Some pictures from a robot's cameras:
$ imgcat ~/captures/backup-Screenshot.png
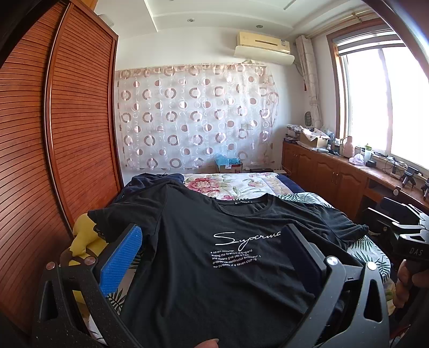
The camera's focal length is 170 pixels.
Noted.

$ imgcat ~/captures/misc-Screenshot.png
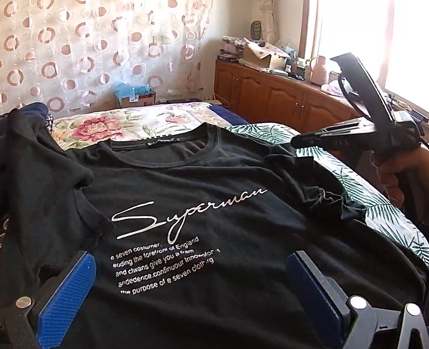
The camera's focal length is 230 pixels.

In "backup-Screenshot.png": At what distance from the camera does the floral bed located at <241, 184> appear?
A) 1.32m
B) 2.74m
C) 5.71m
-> A)
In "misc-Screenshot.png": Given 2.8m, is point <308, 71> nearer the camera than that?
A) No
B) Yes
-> B)
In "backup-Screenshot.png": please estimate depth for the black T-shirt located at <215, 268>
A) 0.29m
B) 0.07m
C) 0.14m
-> A)
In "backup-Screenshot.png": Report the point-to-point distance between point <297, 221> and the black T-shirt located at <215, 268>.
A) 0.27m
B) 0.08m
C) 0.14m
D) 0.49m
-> A)
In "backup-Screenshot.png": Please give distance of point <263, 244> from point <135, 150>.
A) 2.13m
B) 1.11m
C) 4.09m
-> A)
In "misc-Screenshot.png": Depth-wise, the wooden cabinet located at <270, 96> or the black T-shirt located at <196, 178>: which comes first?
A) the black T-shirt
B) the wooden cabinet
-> A)
